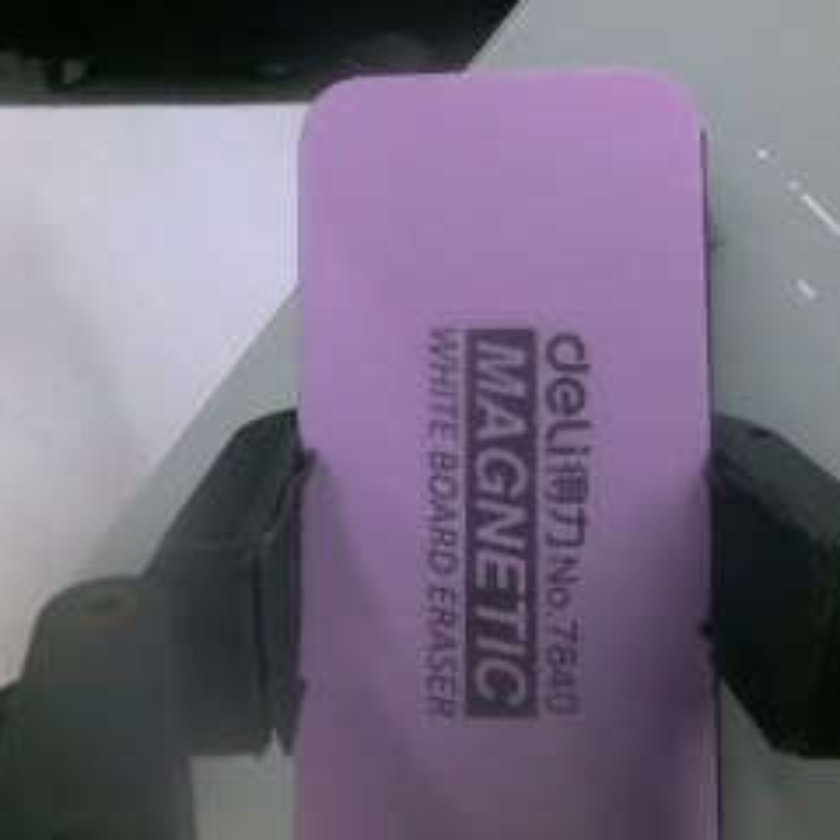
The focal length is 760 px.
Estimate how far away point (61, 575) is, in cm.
27.8
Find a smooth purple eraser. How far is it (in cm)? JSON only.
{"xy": [509, 673], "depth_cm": 8.5}
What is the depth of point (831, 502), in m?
0.073
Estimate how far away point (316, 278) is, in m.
0.090
